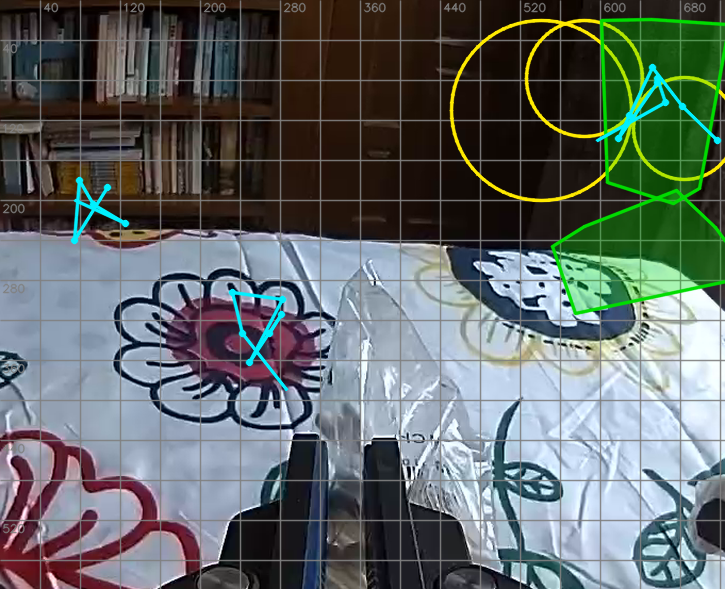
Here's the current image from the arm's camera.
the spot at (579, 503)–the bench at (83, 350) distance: 29.7 cm
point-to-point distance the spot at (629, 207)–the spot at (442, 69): 63.8 cm
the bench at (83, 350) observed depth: 36.9 cm
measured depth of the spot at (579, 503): 32.3 cm
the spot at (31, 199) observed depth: 145.9 cm
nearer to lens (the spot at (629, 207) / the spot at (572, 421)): The spot at (572, 421)
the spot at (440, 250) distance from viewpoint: 53.2 cm
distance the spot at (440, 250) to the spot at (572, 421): 19.8 cm
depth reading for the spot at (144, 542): 26.5 cm
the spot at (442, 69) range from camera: 174.4 cm
